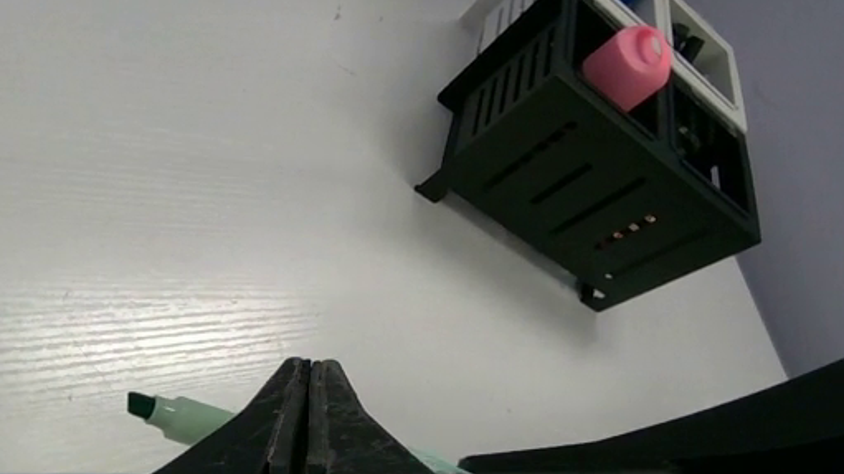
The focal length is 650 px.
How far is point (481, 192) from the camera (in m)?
0.439
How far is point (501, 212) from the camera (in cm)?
45.0
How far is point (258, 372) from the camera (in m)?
0.336
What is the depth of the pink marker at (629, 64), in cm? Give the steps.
Real size ≈ 4.1 cm
Endpoints: (609, 39), (653, 93)
Apparent size = √((653 − 609)² + (93 − 39)²) = 70 px
Distance from the camera = focal length × real size / apparent size = 650 × 4.1 / 70 = 38.1 cm
